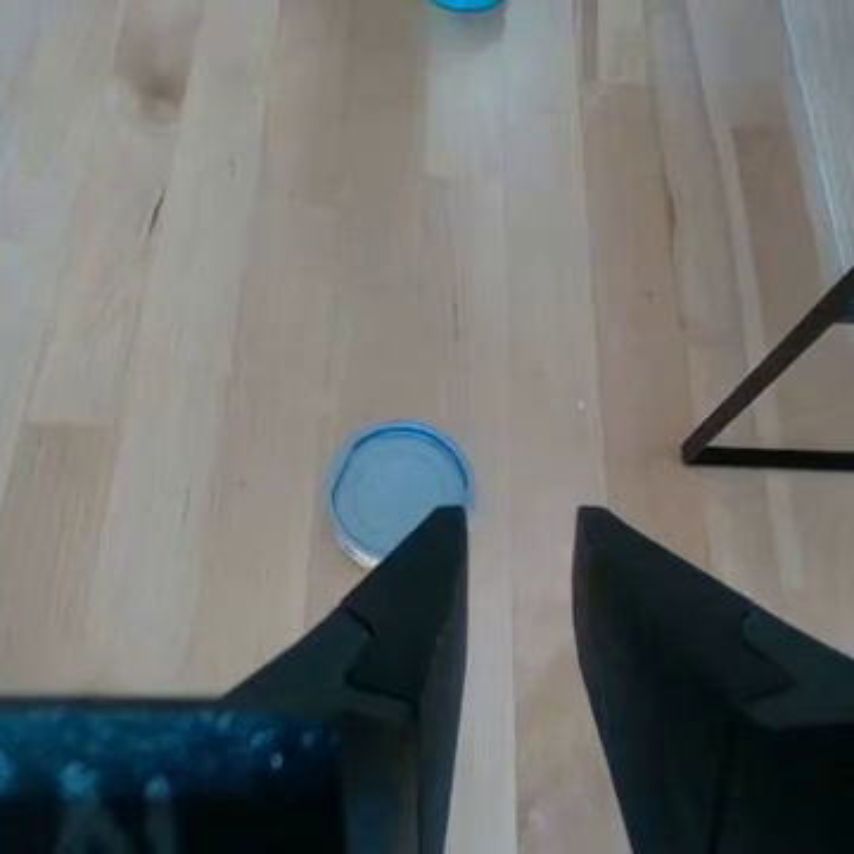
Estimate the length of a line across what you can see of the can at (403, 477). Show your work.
Physical span ≈ 6.5 cm
Edges: (330, 521), (457, 446)
Span in the image = √((457 - 330)² + (521 - 446)²) = 147 px
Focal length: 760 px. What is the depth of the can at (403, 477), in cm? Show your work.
Distance = focal length · physical span / span in the image = 760 · 6.5 / 147 = 33.6 cm
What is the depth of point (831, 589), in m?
0.360
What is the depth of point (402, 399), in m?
0.383
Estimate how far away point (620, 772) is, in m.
0.085
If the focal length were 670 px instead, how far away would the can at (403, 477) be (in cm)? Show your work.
Distance = focal length · physical span / span in the image = 670 · 6.5 / 147 = 29.6 cm
